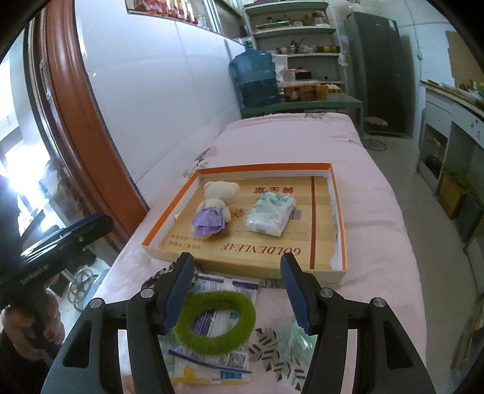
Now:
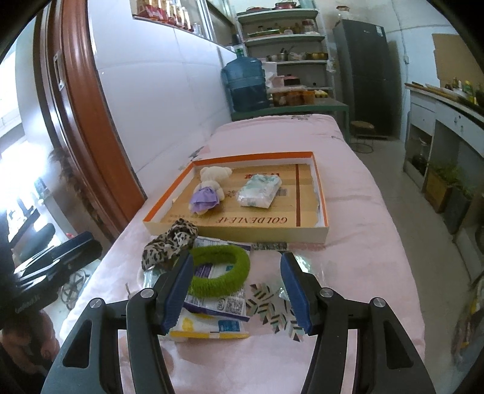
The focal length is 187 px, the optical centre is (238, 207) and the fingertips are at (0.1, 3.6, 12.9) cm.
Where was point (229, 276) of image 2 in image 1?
[232, 336]
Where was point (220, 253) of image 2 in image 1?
[223, 301]
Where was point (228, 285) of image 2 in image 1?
[230, 346]
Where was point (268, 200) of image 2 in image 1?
[279, 227]
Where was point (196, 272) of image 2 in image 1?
[197, 320]
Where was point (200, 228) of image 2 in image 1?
[202, 261]
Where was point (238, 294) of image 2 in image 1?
[241, 348]
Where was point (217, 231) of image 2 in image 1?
[222, 266]
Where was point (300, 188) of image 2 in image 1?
[316, 209]
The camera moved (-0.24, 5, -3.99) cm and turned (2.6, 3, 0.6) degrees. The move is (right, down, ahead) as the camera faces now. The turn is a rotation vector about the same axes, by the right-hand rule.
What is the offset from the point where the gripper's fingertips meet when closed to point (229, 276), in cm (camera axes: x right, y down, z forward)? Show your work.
Same point in image 1: (232, 336)
Lens distortion: too large to triangulate
Depth by eye ≈ 16.3 cm
Right of the camera ≈ -0.8 cm
Down from the camera ≈ 6.3 cm
From the fingertips = (right, down, depth) - fingertips = (-0.8, 6.3, 16.3) - (0.1, 3.6, 12.9) = (-0.9, 2.7, 3.4) cm
Between the fingers? no
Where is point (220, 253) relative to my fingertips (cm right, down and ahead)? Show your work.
Same point in image 1: (223, 301)
Lens distortion: too large to triangulate
Depth by eye ≈ 20.2 cm
Right of the camera = (x - centre x) * depth / focal length = (220 - 238) * 20.2 / 187 = -1.9 cm
Down from the camera = (y - centre y) * depth / focal length = (253 - 207) * 20.2 / 187 = 5.0 cm
From the fingertips = (right, down, depth) - fingertips = (-1.9, 5.0, 20.2) - (0.1, 3.6, 12.9) = (-2.0, 1.4, 7.3) cm
Between the fingers? no
